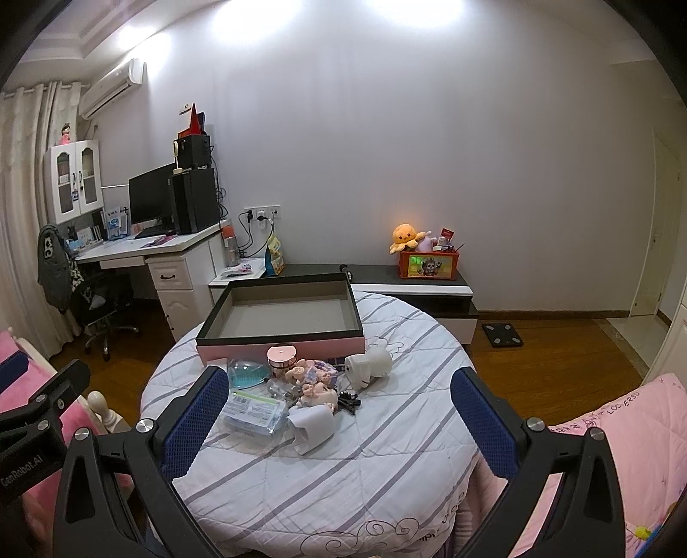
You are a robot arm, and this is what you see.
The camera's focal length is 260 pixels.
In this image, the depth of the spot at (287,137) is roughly 1.347 m.
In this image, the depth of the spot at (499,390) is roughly 1.126 m.
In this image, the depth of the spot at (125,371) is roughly 1.278 m.
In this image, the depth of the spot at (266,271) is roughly 1.538 m.
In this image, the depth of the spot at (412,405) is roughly 0.329 m.
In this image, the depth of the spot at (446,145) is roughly 1.266 m.
